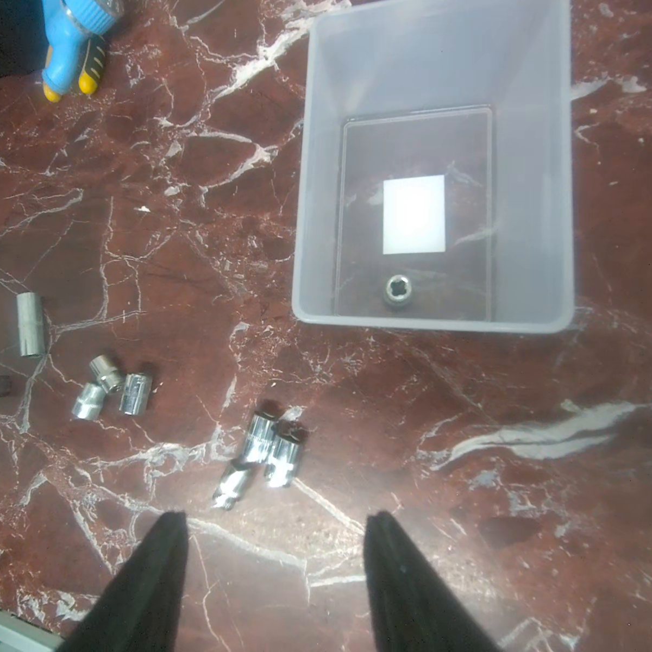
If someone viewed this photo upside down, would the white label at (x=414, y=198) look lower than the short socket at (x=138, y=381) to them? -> yes
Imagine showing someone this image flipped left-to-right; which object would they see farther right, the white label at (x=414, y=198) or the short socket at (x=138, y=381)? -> the short socket
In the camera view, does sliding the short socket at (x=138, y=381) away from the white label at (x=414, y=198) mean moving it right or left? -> left
